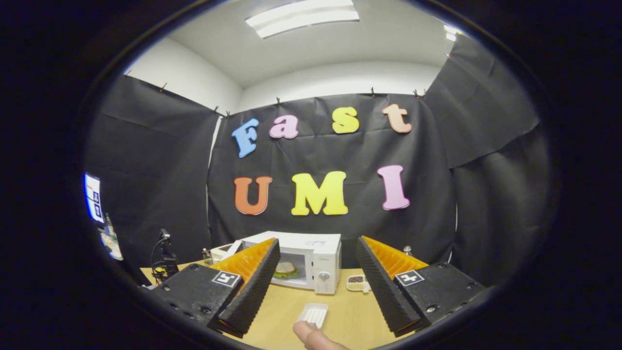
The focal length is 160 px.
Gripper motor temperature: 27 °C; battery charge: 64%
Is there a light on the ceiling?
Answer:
Yes, there is.
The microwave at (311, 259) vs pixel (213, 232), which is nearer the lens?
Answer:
The microwave at (311, 259)
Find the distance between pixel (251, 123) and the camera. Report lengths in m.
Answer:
1.159 m
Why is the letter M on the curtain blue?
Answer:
The letter M isn't blue; it's yellow.
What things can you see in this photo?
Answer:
There are colourful letters on a black curtain, a white microwave on a wooden table, two gripper jaws, a fingertip and a ceiling light.
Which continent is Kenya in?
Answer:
Africa
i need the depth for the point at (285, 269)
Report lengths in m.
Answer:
0.578 m
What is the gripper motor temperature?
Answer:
27 °C
